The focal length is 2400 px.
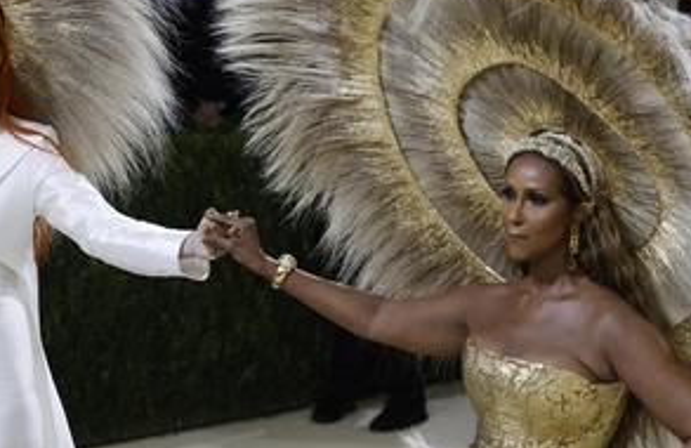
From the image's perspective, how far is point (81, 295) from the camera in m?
8.44

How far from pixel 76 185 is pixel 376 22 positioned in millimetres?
936

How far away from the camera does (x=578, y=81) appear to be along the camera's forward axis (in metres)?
4.13

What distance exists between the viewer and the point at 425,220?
177 inches

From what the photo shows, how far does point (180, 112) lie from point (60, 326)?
134cm

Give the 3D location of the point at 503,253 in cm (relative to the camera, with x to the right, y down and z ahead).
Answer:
(29, 5, 444)

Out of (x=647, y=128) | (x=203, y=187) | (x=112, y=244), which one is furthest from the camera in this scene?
(x=203, y=187)

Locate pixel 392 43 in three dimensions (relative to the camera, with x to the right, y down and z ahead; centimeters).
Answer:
(9, -33, 443)

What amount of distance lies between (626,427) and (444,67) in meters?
0.73

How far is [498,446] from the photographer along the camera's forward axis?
4.22 m

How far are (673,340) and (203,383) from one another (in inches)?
191

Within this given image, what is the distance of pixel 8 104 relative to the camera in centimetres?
517

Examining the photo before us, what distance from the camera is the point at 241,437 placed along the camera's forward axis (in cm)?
887

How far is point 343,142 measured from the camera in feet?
14.9

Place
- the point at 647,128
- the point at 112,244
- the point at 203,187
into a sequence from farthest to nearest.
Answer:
the point at 203,187
the point at 112,244
the point at 647,128

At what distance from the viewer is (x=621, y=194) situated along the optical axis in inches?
166

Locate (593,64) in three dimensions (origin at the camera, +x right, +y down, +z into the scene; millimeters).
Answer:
(421, -270, 4093)

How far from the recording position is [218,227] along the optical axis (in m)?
4.58

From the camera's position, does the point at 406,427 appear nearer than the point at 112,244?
No

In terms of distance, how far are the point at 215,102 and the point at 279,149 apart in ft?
16.6

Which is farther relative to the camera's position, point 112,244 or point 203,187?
point 203,187

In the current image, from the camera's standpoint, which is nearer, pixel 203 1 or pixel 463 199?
pixel 463 199

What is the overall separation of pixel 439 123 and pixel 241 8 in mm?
436
